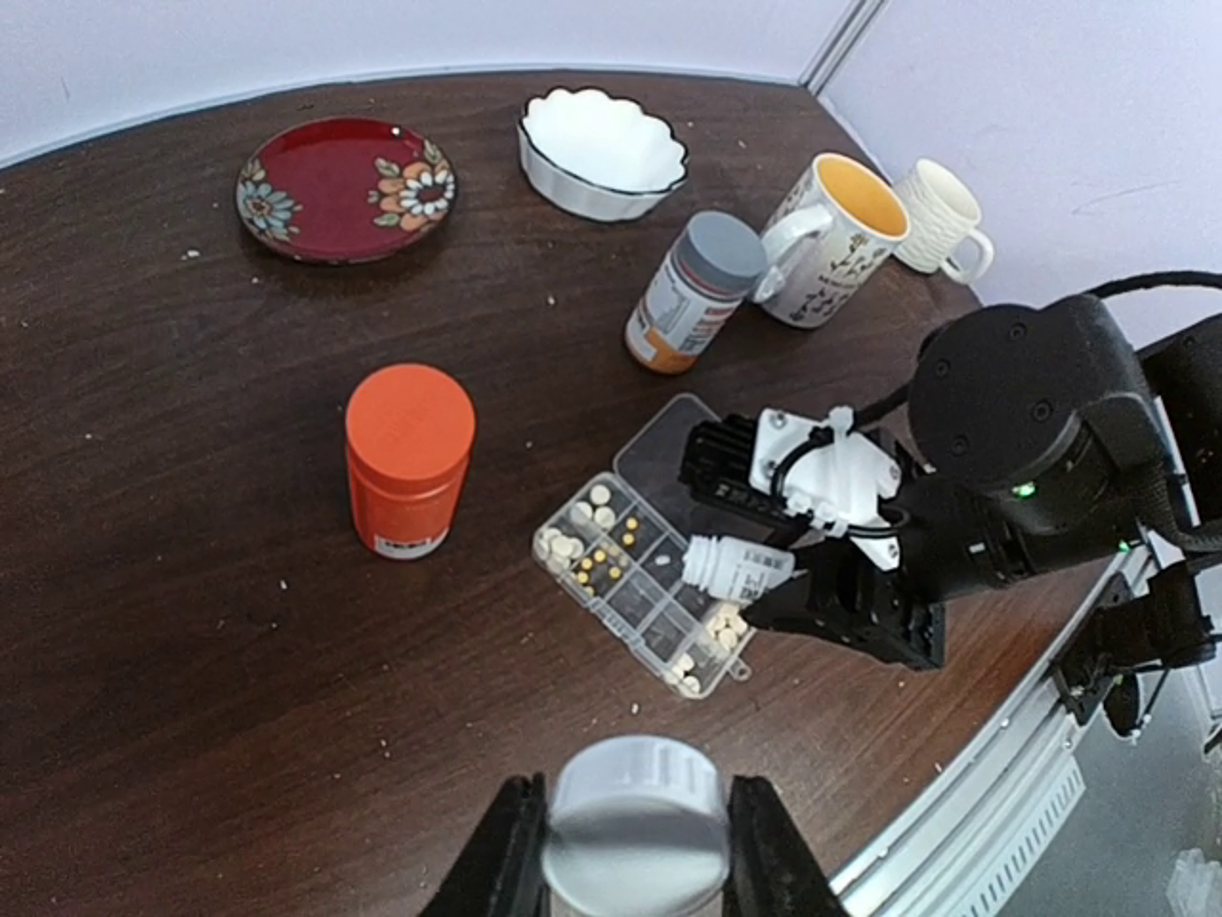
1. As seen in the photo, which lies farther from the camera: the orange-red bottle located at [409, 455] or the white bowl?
The white bowl
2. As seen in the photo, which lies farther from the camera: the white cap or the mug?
The mug
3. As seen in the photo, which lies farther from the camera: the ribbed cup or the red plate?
The ribbed cup
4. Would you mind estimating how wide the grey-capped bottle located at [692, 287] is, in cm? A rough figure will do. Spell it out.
Five centimetres
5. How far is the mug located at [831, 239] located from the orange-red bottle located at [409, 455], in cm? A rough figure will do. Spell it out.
Thirty-three centimetres
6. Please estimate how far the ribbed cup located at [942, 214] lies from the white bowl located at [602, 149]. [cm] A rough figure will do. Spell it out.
Thirty-four centimetres
